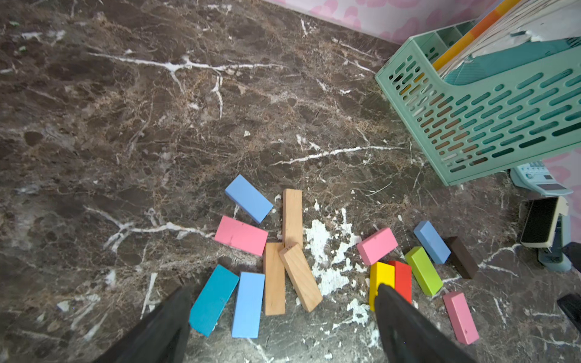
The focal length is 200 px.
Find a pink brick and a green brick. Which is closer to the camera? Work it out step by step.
Pink brick: pixel (245, 237), depth: about 24.8 cm
Green brick: pixel (430, 282), depth: about 30.8 cm
Comparison: 24.8 < 30.8
Closer: pink brick
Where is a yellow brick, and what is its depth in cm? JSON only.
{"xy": [382, 270], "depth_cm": 29.0}
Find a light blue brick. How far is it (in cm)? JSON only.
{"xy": [436, 248], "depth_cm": 33.1}
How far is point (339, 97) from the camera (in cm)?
38.7
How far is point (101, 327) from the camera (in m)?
0.20
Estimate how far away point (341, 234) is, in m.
0.30
